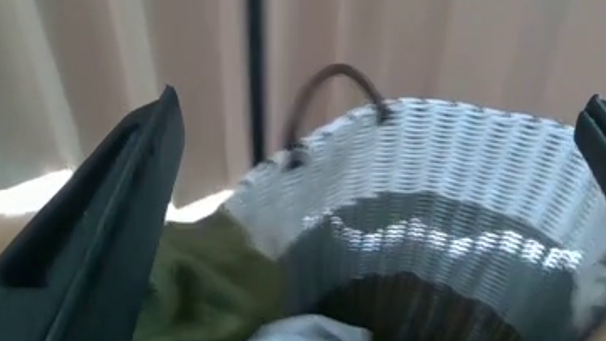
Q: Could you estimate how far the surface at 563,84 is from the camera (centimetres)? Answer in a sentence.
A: It's roughly 87.2 centimeters from the lens.
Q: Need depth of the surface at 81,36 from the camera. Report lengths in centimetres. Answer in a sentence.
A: It's about 84.3 centimeters away.
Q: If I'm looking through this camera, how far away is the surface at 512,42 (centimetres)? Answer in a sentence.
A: I'd say 82.7 centimeters.
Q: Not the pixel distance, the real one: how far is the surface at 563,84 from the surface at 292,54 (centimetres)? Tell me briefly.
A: Estimated: 44.5 centimeters.
